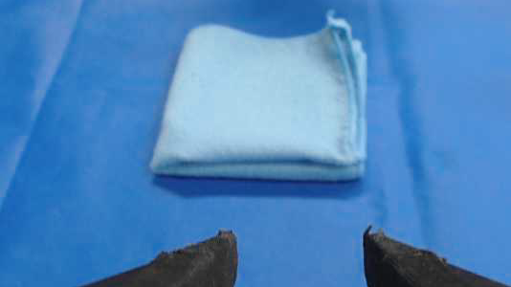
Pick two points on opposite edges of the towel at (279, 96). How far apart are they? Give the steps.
True size ~ 14.6 cm
Edge pixels: (167, 96), (365, 96)
Apparent size = 365 - 167 = 198 px
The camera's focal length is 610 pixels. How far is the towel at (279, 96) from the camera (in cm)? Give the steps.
Depth = focal length * true size / apparent size = 610 * 14.6 / 198 = 45.0 cm
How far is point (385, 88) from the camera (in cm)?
47.2
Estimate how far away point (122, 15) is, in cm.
54.4
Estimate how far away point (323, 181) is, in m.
0.417
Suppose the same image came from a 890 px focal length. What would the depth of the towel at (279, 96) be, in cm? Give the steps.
Depth = focal length * true size / apparent size = 890 * 14.6 / 198 = 65.6 cm
